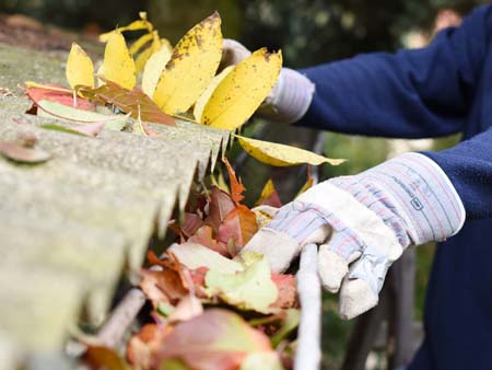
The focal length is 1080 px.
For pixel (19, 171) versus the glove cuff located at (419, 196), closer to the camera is pixel (19, 171).
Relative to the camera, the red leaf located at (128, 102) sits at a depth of 135 cm.
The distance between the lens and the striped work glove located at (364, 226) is 126 cm.
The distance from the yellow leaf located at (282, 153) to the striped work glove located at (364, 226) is 16 cm.
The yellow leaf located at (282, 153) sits 136 cm from the camera.
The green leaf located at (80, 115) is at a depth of 126 cm.
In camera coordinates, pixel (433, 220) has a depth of 134 cm.
